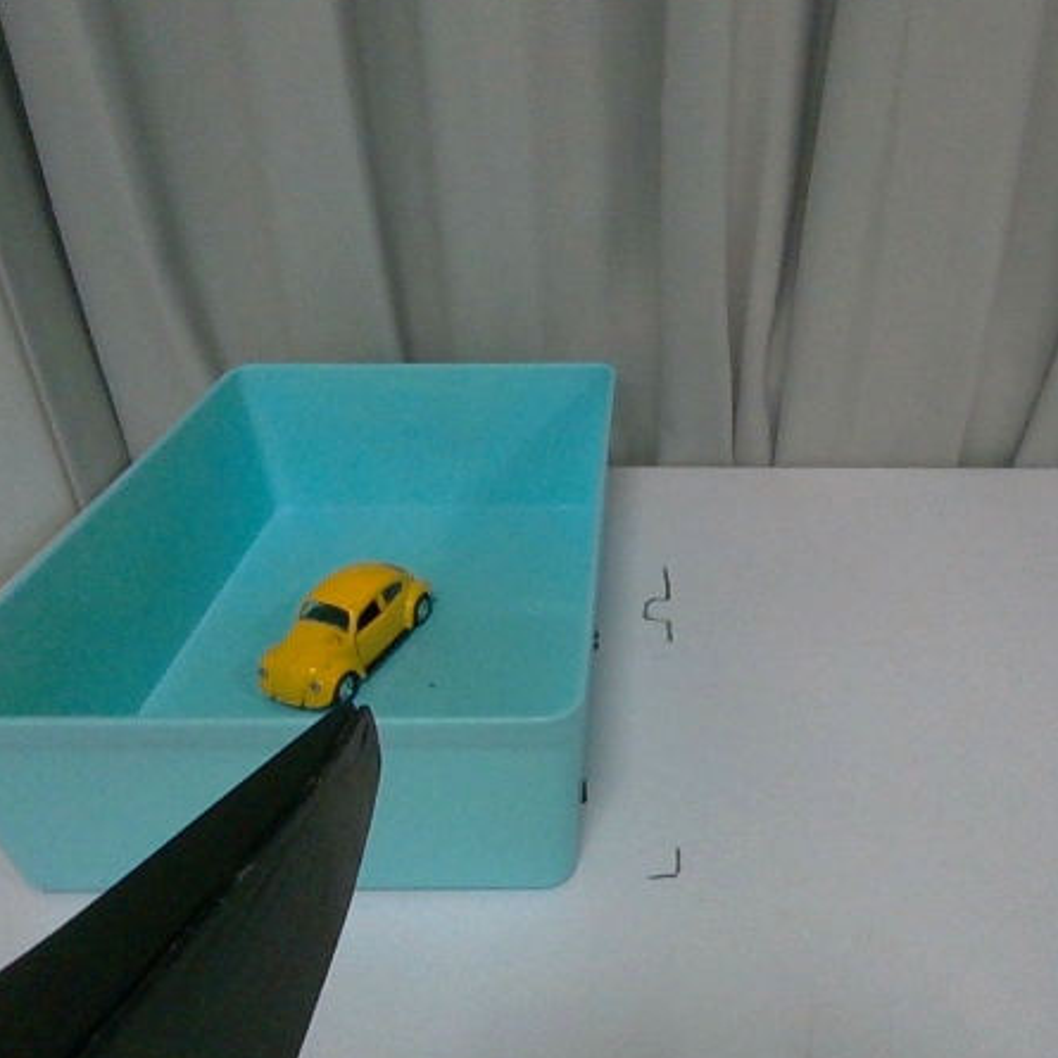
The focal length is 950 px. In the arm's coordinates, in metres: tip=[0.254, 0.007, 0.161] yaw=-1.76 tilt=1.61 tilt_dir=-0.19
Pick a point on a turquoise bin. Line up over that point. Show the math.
Turquoise bin: at (498, 809)
Spot straight below the gripper: below the picture
Gap right in the picture ≈ -0.065 m
Gap up in the picture ≈ 0.182 m
Picture right, in the arm's axes = (cos(yaw), sin(yaw)) = (cos(-1.76), sin(-1.76)) = (-0.188, -0.982)
Picture up, in the arm's axes = (-sin(yaw), cos(yaw)) = (0.982, -0.188)
Move = gap right * picture right + gap up * picture up = -0.065 * (-0.188, -0.982) + 0.182 * (0.982, -0.188) = (0.191, 0.030) m
Goal = tip + move = (0.254, 0.007) + (0.191, 0.030) = (0.445, 0.037) m
Distance to move = sqrt(0.191^2 + 0.030^2) = 0.193 m
Lined up already (within 0.02 m)? 0.193 >= 0.02, so no
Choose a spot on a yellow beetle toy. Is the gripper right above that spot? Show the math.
Yellow beetle toy: at (345, 631)
Spot straight below the gripper: below the picture
Gap right in the picture ≈ -0.154 m
Gap up in the picture ≈ 0.293 m
Picture right, in the arm's axes = (cos(yaw), sin(yaw)) = (cos(-1.76), sin(-1.76)) = (-0.188, -0.982)
Picture up, in the arm's axes = (-sin(yaw), cos(yaw)) = (0.982, -0.188)
Move = gap right * picture right + gap up * picture up = -0.154 * (-0.188, -0.982) + 0.293 * (0.982, -0.188) = (0.317, 0.096) m
Goal = tip + move = (0.254, 0.007) + (0.317, 0.096) = (0.571, 0.103) m
Distance to move = sqrt(0.317^2 + 0.096^2) = 0.331 m
Lined up (within 0.02 m)? 0.331 >= 0.02, so no
